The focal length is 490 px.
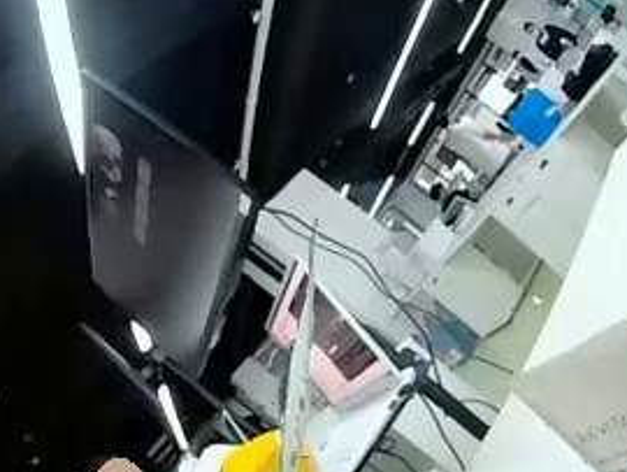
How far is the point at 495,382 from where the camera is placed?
288.9 centimetres

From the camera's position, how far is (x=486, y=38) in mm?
5706

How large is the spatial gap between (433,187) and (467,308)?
7.272 feet

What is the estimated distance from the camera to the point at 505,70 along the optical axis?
18.480 ft

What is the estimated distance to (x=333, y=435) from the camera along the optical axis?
2.763ft

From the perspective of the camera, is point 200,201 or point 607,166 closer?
point 200,201

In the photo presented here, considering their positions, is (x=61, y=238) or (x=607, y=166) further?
(x=61, y=238)

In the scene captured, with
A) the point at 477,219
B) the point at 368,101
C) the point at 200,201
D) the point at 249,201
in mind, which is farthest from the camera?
the point at 368,101

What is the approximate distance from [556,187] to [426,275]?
155.0cm

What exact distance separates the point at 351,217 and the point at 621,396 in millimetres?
4893

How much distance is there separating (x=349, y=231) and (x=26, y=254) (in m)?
3.05

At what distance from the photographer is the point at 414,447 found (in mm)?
1908

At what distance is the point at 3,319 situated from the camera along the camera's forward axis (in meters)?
2.75

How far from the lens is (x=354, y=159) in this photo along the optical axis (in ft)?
18.79

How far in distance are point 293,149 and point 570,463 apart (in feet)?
15.30

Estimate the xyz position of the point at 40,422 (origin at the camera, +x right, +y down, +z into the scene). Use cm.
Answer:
(-240.8, 152.9, 361.4)

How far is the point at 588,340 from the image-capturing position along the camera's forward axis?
105 mm

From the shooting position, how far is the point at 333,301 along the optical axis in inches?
28.30

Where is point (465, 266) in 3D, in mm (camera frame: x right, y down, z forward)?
(1182, 200, 3716)

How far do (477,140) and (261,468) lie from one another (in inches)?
182.82

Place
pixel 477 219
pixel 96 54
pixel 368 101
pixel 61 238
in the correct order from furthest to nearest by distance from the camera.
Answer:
pixel 368 101
pixel 477 219
pixel 61 238
pixel 96 54

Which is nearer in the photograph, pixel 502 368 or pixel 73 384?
pixel 502 368

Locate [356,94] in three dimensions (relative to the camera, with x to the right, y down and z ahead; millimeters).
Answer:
(461, -1530, 5117)
